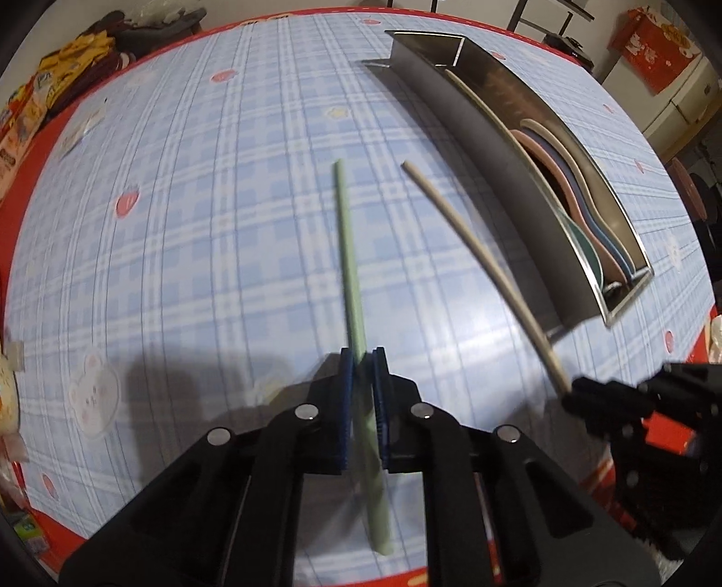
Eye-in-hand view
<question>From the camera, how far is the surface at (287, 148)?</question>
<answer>Roughly 163 mm from the viewpoint.</answer>
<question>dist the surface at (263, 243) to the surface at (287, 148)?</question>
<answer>approx 73 mm</answer>
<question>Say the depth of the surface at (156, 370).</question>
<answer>Approximately 118 mm.</answer>
